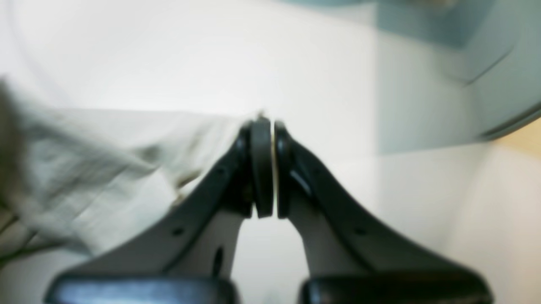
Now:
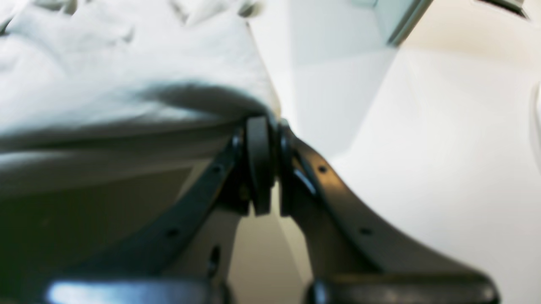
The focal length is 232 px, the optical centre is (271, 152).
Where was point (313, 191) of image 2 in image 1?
on the gripper
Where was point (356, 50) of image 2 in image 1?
[451, 135]
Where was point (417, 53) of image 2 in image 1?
[518, 149]
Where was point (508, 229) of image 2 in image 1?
out of view
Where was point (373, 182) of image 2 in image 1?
out of view
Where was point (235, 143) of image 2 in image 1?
on the gripper
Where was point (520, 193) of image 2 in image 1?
out of view
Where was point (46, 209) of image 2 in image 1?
out of view
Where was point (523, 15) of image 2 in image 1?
out of view
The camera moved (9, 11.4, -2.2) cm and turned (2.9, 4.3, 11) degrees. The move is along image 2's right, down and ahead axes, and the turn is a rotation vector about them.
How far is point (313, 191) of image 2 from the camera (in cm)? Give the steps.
Same point in image 1: it moves with the camera, so can't triangulate
Estimated depth ≈ 7.4 cm
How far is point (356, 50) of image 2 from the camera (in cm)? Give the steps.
Same point in image 1: (451, 135)
Lens distortion: small
Corrected for the turn = (451, 135) rotated by (-2.9, -4.3, -11) degrees = (419, 117)
Shift in y = 117 − 50 = 67 px
Pixels from centre = 117 − 152 = -35 px
Depth = (focal length × move down − pixels from centre × move ahead) ÷ shift = (232 × 11.4 − (-35) × (-2.2)) ÷ 67 = (2644.8 − 77) ÷ 67 = 2567.8 ÷ 67 = 38.3 cm
